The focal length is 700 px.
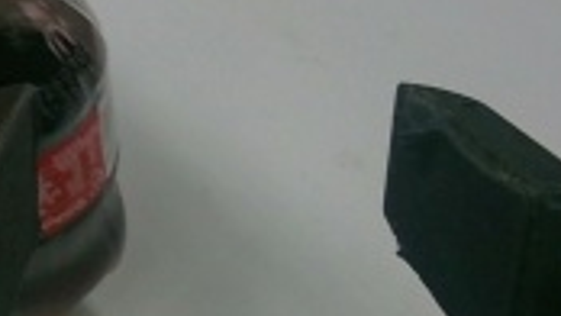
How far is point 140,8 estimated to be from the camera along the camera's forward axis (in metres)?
0.351

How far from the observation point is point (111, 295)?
265mm

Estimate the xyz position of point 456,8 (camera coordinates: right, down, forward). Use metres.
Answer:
(0.087, -0.077, 0.372)

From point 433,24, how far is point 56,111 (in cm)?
25.6

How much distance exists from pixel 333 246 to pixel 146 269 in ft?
0.243

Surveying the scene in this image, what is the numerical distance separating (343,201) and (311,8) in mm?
114

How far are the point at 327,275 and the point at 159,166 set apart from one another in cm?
8.2

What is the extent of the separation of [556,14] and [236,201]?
196 mm

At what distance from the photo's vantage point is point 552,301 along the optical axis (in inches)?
3.11

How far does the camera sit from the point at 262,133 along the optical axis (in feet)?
1.034

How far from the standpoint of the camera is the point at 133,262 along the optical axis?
0.896ft

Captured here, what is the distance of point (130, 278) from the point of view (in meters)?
0.270

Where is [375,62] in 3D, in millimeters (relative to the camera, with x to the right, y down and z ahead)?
(44, -46, 345)

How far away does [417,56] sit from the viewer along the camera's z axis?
1.147 feet

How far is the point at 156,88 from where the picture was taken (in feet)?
1.059

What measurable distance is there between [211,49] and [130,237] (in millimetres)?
107

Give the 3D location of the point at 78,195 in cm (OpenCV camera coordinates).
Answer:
(-5.0, 0.9, 16.8)

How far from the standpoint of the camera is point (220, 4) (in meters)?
0.358
